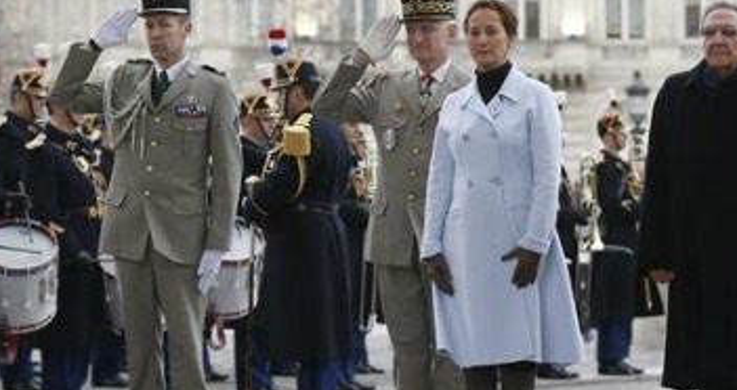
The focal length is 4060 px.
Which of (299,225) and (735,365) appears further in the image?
(299,225)

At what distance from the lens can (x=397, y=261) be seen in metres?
17.0

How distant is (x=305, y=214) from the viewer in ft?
68.3

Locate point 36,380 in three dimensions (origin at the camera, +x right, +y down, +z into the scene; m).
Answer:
(-2.14, 1.20, 26.14)

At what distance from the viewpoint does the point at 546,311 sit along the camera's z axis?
52.2 ft

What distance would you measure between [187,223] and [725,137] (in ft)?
10.2

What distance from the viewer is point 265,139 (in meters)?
25.0

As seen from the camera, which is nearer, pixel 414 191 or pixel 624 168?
pixel 414 191

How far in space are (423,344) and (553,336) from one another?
1257 millimetres

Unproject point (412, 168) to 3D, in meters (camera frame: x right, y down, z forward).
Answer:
(0.18, -0.11, 17.02)

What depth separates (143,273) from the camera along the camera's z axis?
1773cm

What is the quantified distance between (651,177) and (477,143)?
691 millimetres

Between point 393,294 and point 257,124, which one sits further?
point 257,124

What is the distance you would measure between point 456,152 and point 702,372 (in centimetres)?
133

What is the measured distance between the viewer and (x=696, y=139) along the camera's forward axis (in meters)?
15.5

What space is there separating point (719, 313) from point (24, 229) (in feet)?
24.7

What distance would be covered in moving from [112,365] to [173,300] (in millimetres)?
8472

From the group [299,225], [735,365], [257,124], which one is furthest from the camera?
[257,124]

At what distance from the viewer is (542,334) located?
15.9 metres

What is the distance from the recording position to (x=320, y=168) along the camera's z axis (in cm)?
2076

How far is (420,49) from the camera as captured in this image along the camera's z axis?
16.7 m

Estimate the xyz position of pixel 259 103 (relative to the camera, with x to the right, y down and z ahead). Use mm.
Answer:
(-675, -564, 25078)

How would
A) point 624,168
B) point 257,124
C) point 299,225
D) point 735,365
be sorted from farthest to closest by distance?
point 624,168 > point 257,124 > point 299,225 > point 735,365
